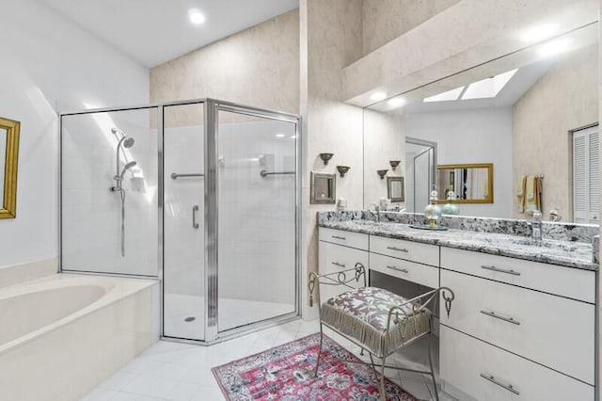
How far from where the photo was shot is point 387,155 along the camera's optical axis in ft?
8.90

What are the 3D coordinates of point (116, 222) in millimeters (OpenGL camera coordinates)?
(-1688, -202, -2492)

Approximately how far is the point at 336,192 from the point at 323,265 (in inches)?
28.2

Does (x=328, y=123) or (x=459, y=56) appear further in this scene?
(x=328, y=123)

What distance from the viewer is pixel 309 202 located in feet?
8.39

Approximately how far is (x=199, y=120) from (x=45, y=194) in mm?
1418

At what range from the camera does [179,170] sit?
2.40 meters

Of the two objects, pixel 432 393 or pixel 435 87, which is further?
pixel 435 87

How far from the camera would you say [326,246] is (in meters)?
2.50

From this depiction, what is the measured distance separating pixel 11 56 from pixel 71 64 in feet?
1.57

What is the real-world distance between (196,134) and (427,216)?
1983 millimetres

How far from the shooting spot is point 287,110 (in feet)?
10.1

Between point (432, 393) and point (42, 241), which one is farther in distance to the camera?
point (42, 241)

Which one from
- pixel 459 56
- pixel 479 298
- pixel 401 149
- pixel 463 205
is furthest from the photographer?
pixel 401 149

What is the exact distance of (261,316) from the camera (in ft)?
8.07

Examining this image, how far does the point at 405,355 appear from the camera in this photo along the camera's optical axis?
2.01 meters

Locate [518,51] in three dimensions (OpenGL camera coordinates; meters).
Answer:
(1.34, 0.92, -1.67)

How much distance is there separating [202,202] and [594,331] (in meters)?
2.34

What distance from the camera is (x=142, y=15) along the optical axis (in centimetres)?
252

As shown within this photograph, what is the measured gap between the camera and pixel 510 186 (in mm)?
1834

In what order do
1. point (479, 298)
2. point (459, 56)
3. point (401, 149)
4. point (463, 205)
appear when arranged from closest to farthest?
point (479, 298) → point (459, 56) → point (463, 205) → point (401, 149)

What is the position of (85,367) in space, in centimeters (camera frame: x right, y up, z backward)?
(-124, -96, -156)

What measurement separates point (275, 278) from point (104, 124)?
2.09 metres
